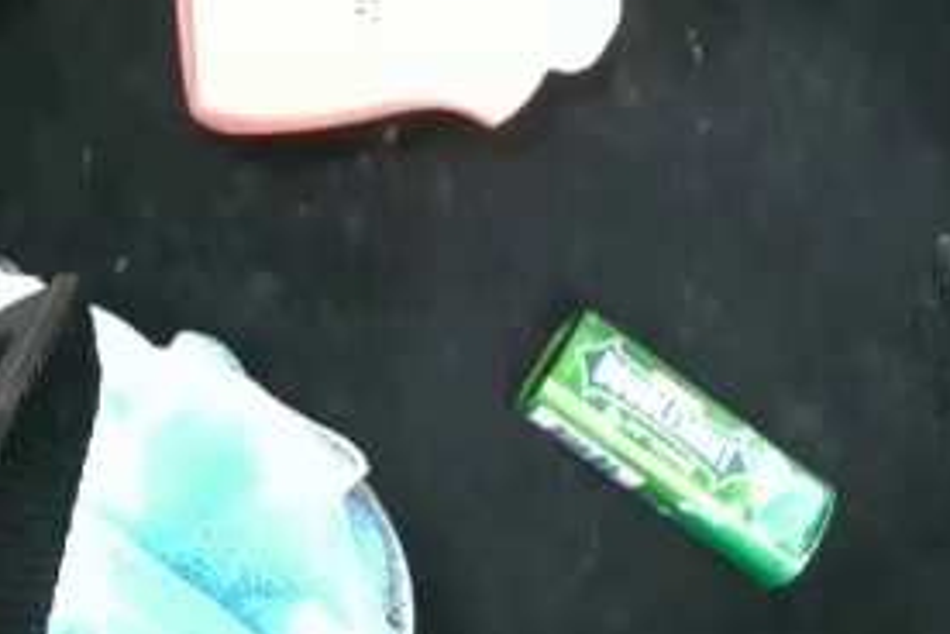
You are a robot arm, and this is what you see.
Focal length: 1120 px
how wide the green gum pack is? Measure in m. Round it.
Somewhere near 0.03 m.
Need to know how long the green gum pack is before moving on. Measure in m. Round it.
Roughly 0.08 m.
